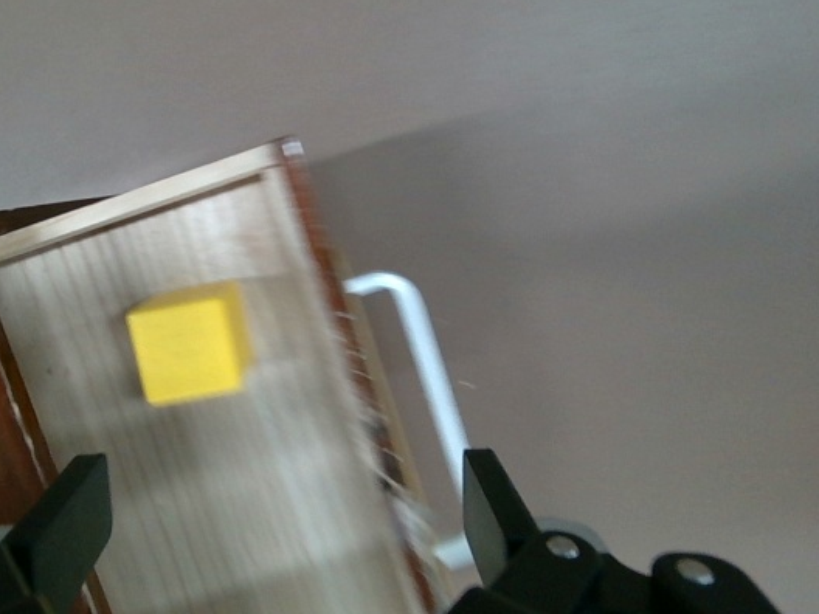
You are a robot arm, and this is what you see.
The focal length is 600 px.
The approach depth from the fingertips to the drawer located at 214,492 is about 172 millimeters.
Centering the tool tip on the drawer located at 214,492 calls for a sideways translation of 52 millimeters left.
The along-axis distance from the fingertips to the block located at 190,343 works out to 112 millimeters.
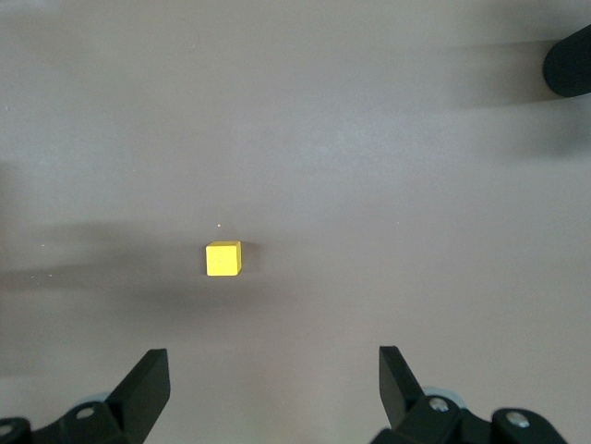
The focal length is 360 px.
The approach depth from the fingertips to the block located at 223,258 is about 401 millimeters.
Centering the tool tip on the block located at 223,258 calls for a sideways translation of 102 millimeters left.
